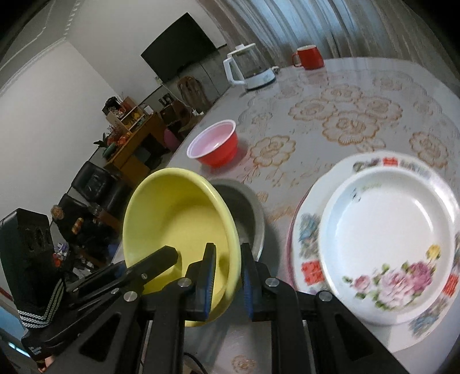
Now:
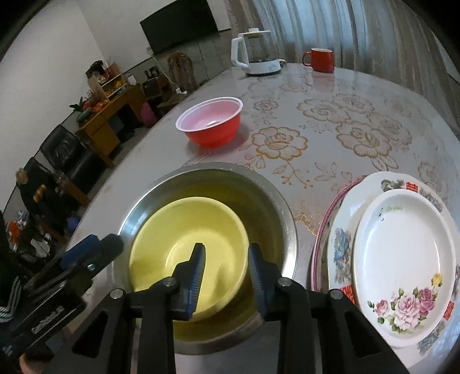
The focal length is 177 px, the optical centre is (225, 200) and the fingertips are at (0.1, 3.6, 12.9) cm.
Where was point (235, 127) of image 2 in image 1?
[234, 146]
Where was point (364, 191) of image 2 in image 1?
[334, 177]
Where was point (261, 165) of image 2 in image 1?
[256, 174]
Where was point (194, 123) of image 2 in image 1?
[201, 149]
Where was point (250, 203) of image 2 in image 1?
[244, 209]
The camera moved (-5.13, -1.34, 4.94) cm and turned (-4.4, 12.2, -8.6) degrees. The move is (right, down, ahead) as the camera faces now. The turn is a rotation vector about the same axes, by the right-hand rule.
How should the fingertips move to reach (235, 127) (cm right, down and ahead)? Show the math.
In image 1: (234, 146)
Lens distortion: small
With the camera's turn undone = (234, 146) rotated by (4.4, -12.2, 8.6) degrees = (205, 129)
Disparity in x = 205 - 235 = -30 px
Pixels from centre = 205 - 225 = -20 px
Depth = (focal length * move right - pixels from centre * move ahead) / disparity = (177 * (-5.13) - (-20) * 4.94) / (-30) = (-908.01 - (-98.8)) / (-30) = -809.21 / (-30) = 27.0 cm
Right of the camera ≈ 1.5 cm
Down from the camera ≈ -11.9 cm
From the fingertips = (right, down, depth) - fingertips = (1.5, -11.9, 27.0) - (0.1, 3.6, 12.9) = (1.4, -15.5, 14.1) cm
Is that point where the fingertips would close? no
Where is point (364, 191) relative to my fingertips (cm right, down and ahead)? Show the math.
In image 1: (334, 177)
Lens distortion: too large to triangulate
Depth by eye ≈ 12.9 cm
Right of the camera ≈ 13.1 cm
Down from the camera ≈ -0.9 cm
From the fingertips = (right, down, depth) - fingertips = (13.1, -0.9, 12.9) - (0.1, 3.6, 12.9) = (13.0, -4.5, 0.0) cm
Is that point where the fingertips would close? no
